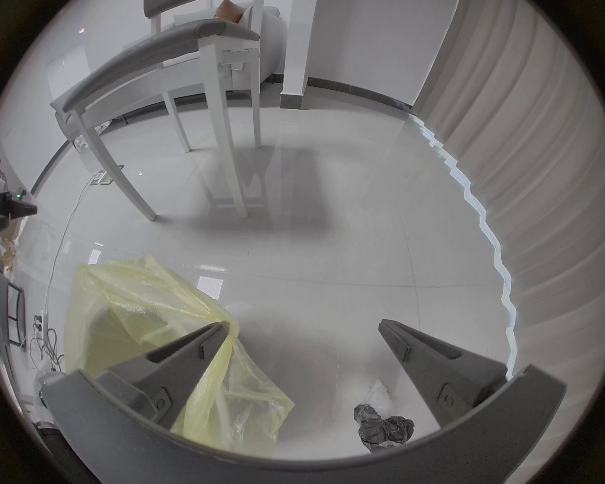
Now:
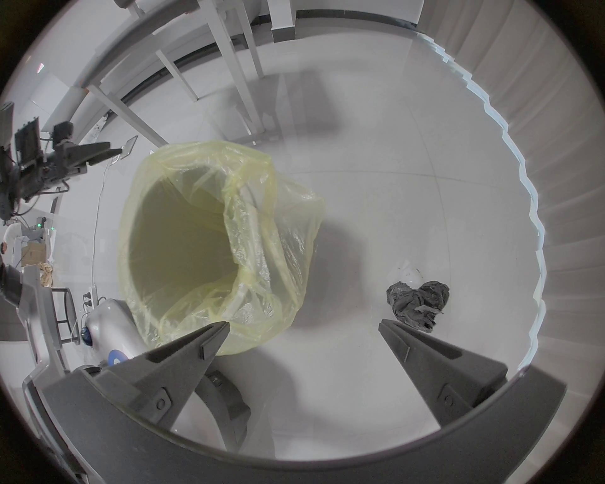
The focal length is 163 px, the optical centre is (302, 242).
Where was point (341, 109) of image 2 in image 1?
[332, 204]
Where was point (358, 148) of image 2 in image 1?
[343, 255]
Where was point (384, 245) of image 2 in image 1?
[357, 365]
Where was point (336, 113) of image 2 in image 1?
[326, 209]
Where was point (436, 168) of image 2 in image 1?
[418, 277]
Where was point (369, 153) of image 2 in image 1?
[354, 261]
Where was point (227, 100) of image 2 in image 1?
[218, 163]
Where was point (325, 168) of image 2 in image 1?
[306, 275]
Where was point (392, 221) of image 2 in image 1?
[368, 339]
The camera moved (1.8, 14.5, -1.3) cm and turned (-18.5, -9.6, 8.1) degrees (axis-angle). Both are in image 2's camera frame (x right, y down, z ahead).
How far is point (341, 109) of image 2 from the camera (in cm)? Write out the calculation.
In image 1: (332, 204)
Lens distortion: too large to triangulate
Depth ≈ 44.2 cm
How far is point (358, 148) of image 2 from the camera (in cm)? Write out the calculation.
In image 1: (343, 255)
Lens distortion: too large to triangulate
Depth ≈ 41.6 cm
